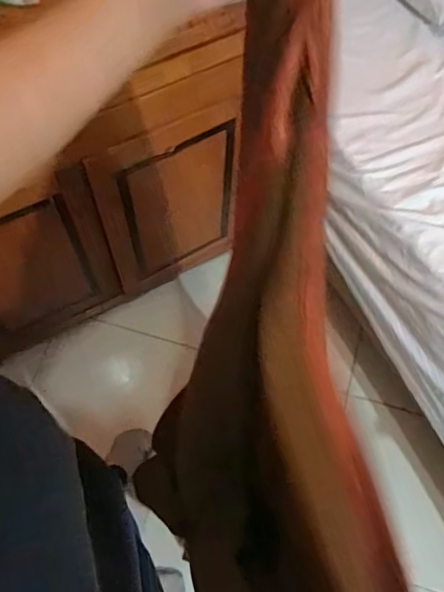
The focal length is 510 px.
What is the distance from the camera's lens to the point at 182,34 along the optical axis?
0.795 metres

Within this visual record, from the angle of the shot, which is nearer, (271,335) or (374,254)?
(271,335)

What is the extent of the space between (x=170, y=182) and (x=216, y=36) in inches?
12.83

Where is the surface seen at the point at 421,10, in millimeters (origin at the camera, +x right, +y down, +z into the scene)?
(419, -593, 1166)

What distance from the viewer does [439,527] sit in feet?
4.021

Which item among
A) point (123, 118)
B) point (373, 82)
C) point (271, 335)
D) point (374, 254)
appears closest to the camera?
point (271, 335)

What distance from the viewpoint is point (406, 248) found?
0.952 metres

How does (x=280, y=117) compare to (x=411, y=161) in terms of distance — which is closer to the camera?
(x=280, y=117)

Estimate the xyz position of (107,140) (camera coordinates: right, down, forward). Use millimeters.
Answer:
(-193, -253, 879)

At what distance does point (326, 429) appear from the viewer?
1.598 feet

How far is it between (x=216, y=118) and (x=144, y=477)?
796 millimetres

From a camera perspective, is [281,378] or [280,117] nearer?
[280,117]

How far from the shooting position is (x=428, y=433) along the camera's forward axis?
125.9 centimetres

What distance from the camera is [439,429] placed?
1047 millimetres

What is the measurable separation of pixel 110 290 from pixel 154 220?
0.748 ft

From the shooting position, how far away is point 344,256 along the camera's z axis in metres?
1.045

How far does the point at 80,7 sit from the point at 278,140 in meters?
0.174

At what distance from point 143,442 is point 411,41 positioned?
1.077 meters

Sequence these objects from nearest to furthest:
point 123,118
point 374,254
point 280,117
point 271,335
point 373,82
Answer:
point 280,117, point 271,335, point 123,118, point 374,254, point 373,82

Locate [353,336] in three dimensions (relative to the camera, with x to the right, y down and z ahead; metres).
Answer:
(0.335, 0.114, 1.322)

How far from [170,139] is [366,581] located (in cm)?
76.5

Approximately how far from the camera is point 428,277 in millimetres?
932

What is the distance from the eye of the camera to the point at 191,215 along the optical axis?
1.196 metres
